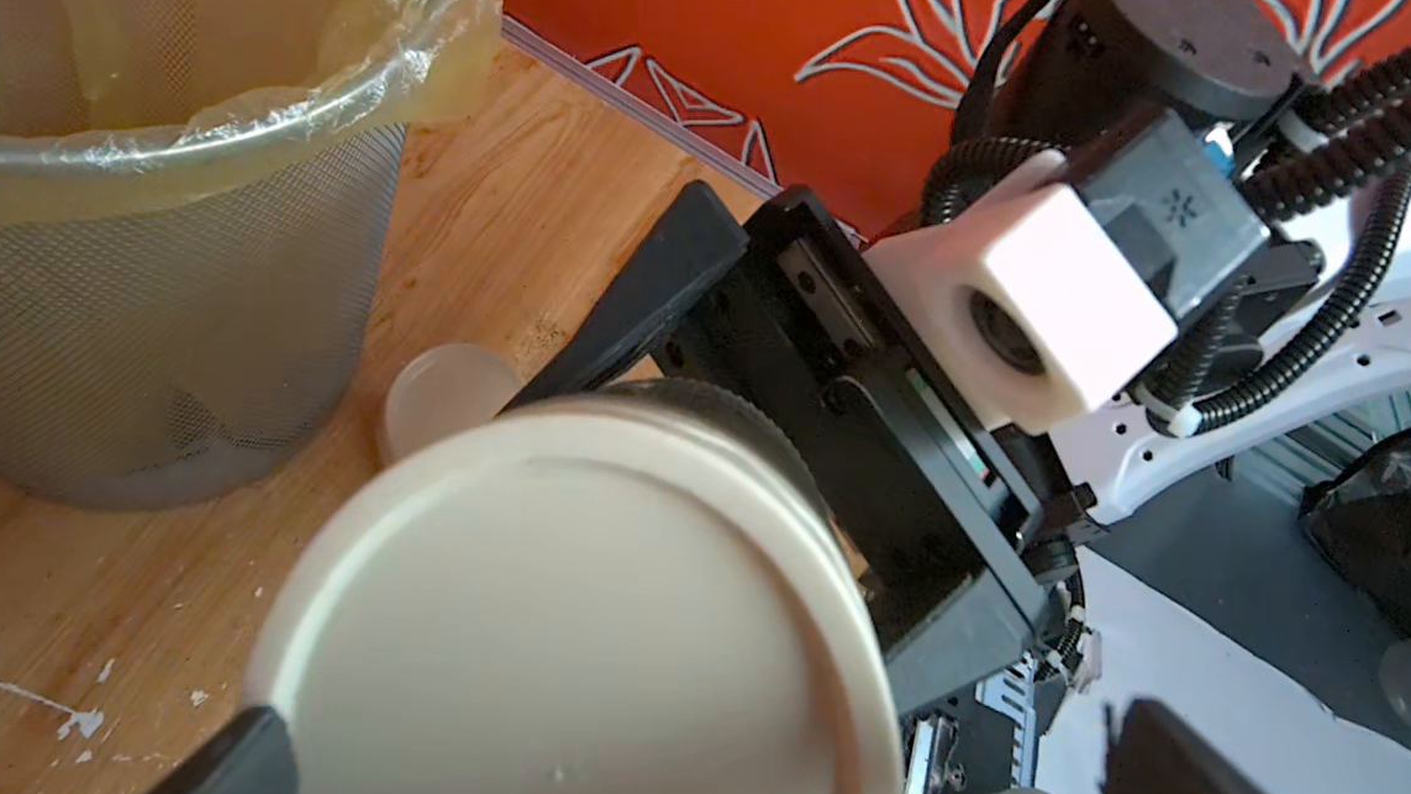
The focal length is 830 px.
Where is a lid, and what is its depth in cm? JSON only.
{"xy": [567, 661], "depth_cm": 9.4}
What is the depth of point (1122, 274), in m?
0.135
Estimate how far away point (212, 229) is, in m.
0.294
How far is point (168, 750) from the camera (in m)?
0.387
